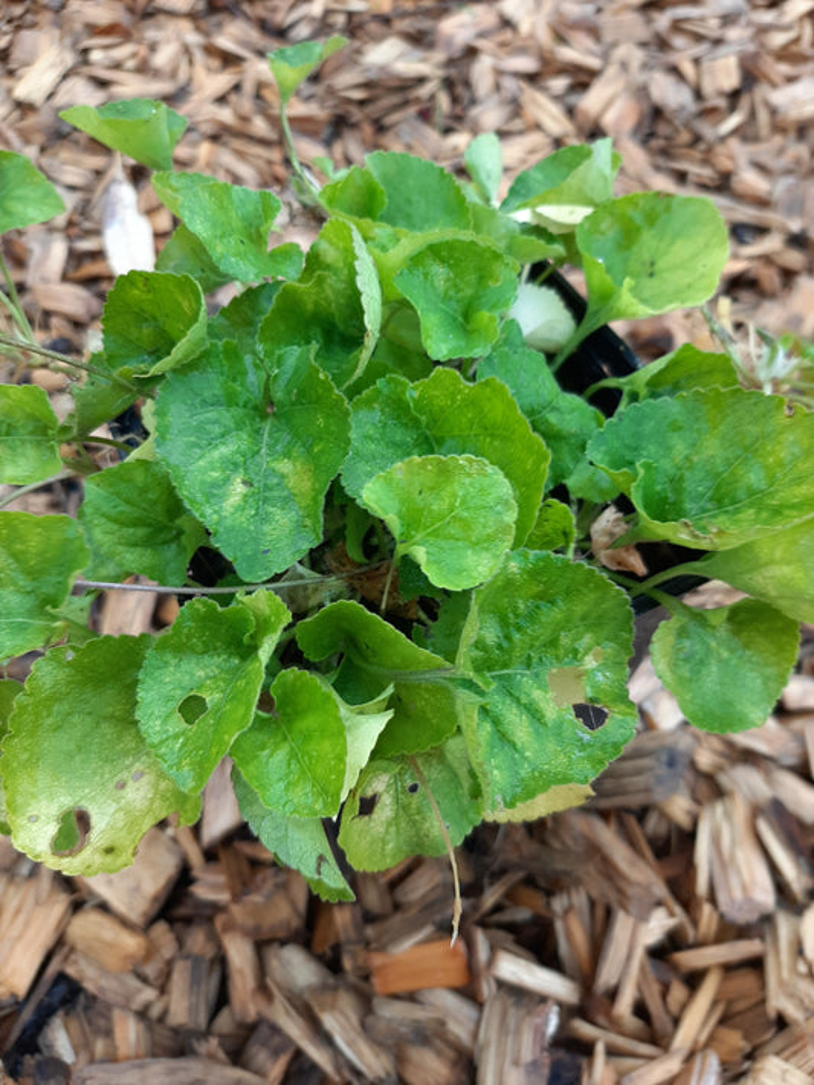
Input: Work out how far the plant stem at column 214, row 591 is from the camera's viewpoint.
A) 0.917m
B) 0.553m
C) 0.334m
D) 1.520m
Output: C
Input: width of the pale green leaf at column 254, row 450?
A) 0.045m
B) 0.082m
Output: A
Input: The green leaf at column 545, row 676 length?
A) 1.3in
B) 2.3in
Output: B
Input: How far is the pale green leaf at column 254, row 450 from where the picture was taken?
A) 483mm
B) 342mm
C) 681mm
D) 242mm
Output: B
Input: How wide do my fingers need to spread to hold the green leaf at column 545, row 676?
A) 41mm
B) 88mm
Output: A
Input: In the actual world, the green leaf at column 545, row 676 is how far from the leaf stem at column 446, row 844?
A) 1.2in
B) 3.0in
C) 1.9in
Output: C
